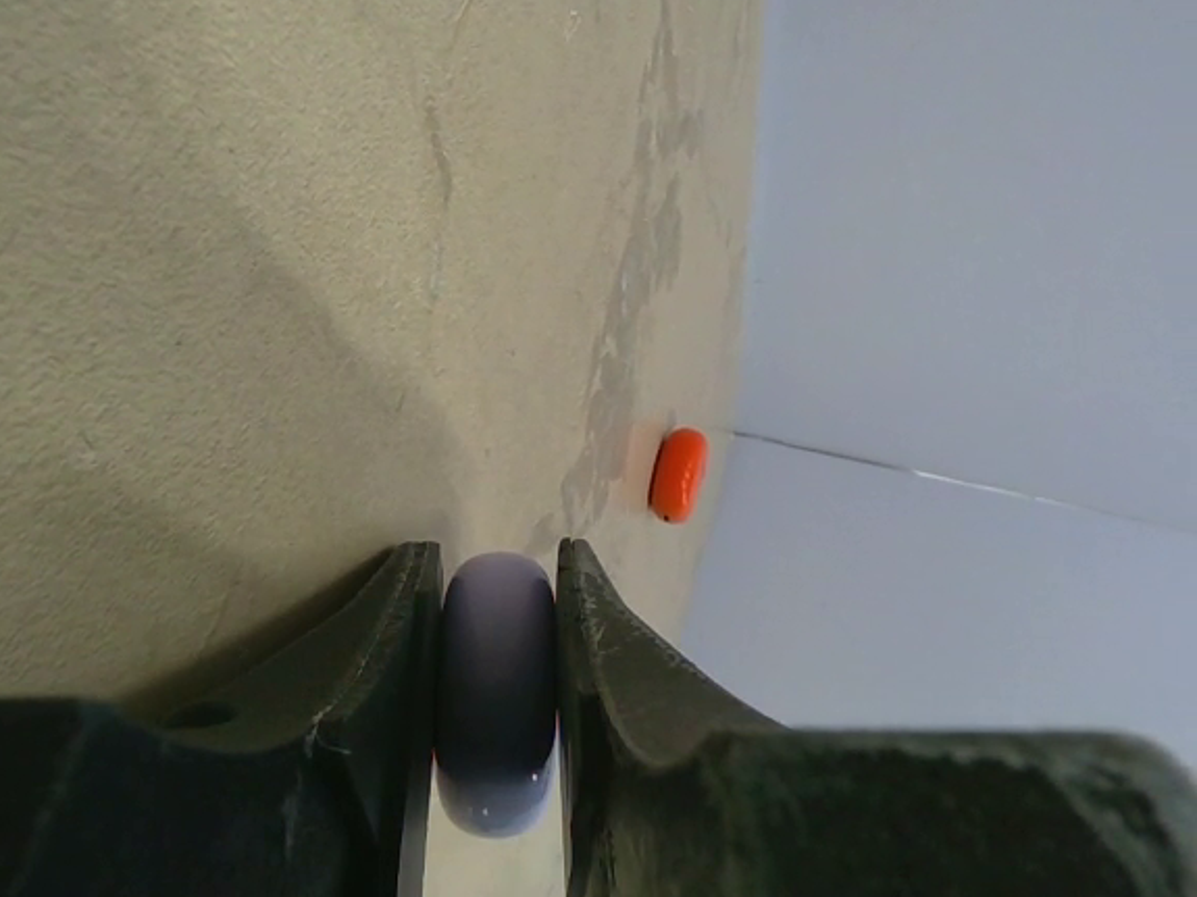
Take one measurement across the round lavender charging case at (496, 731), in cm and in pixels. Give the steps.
Physical size ~ 4.2 cm
Edges: (492, 837), (503, 555)
Size in pixels = sqrt((503 - 492)**2 + (837 - 555)**2) = 282 px
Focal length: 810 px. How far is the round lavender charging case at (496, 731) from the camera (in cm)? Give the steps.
Distance from the camera = focal length * physical size / size in pixels = 810 * 4.2 / 282 = 12.1 cm
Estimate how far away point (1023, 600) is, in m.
0.771
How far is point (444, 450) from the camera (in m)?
0.158
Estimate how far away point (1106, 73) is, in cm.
42.9
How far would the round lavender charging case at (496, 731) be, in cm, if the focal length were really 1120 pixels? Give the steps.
Distance from the camera = focal length * physical size / size in pixels = 1120 * 4.2 / 282 = 16.7 cm
